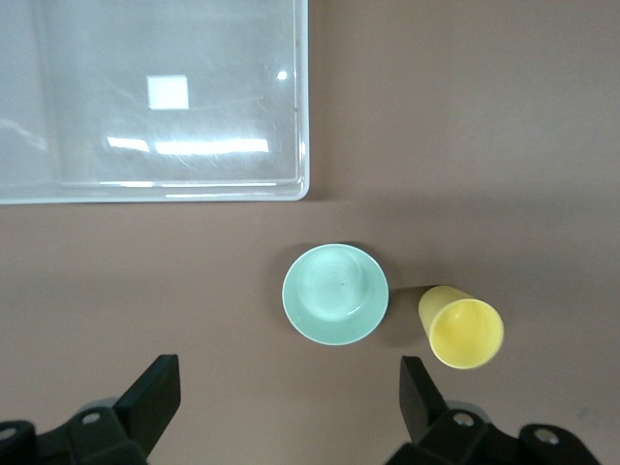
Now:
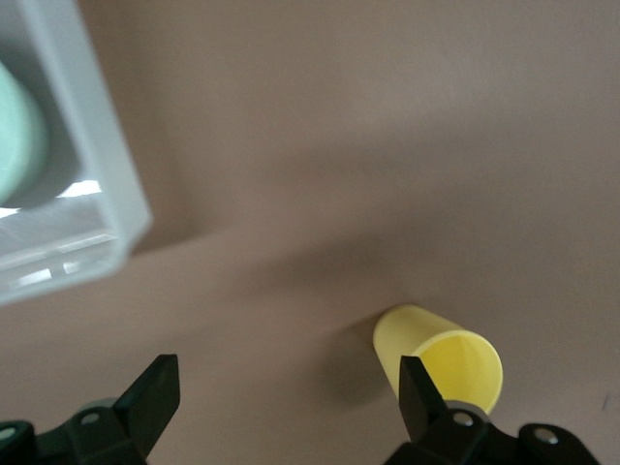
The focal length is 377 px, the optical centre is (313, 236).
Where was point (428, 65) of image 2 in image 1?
[509, 129]
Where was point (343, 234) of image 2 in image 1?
[419, 226]
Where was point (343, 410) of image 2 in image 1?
[384, 345]
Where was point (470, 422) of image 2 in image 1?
on the gripper
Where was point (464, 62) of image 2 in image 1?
[535, 133]
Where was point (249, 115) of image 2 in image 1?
[382, 134]
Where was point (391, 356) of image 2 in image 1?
[430, 310]
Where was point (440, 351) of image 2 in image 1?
[463, 322]
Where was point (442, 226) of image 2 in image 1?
[489, 240]
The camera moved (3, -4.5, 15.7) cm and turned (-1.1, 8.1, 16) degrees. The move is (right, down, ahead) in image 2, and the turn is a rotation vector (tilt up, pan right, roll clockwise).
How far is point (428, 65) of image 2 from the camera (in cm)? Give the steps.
Same point in image 1: (509, 129)
Lens distortion: small
Without the rotation = (509, 129) rotated by (1.1, -8.1, -16) degrees = (412, 87)
Disparity in y = 87 - 65 = 22 px
Pixels from centre = 87 - 236 = -149 px
Depth = (focal length · move down - pixels from centre · move ahead) / disparity = (377 · (-4.5) - (-149) · 15.7) / 22 = (-1696.5 - (-2339.3)) / 22 = 642.8 / 22 = 29.2 cm
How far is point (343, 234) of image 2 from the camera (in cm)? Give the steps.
Same point in image 1: (419, 226)
Lens distortion: small
Without the rotation = (419, 226) rotated by (1.1, -8.1, -16) degrees = (357, 198)
Disparity in y = 198 - 234 = -36 px
Pixels from centre = 198 - 236 = -38 px
Depth = (focal length · move down - pixels from centre · move ahead) / disparity = (377 · (-4.5) - (-38) · 15.7) / (-36) = (-1696.5 - (-596.6)) / (-36) = -1099.9 / (-36) = 30.6 cm
